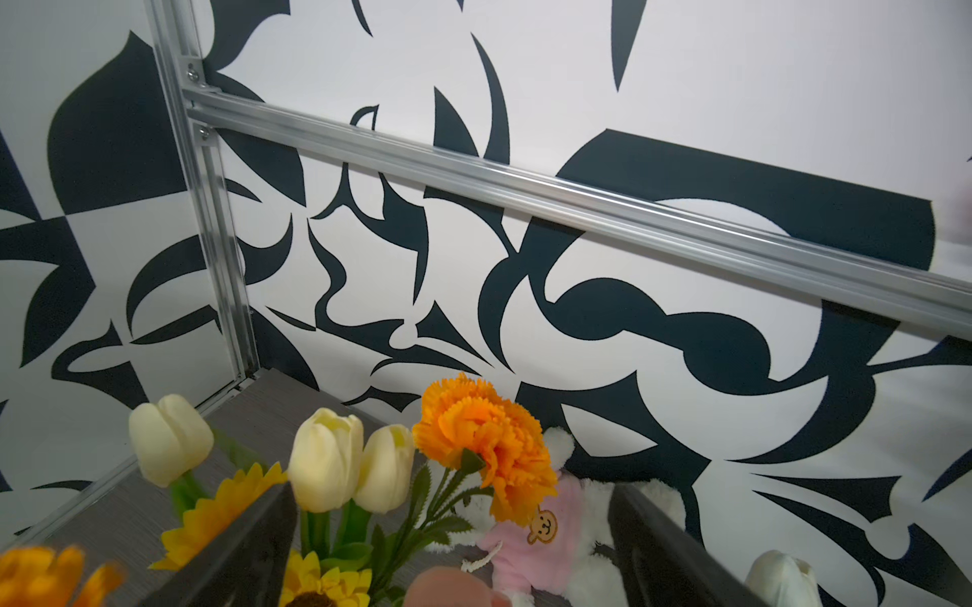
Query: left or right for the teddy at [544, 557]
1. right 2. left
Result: 1
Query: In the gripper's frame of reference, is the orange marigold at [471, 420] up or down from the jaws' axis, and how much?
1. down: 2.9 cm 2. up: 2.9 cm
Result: 1
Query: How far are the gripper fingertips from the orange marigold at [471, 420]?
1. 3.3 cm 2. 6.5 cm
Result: 2
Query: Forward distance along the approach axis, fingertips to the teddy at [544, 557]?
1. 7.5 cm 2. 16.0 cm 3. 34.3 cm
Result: 2
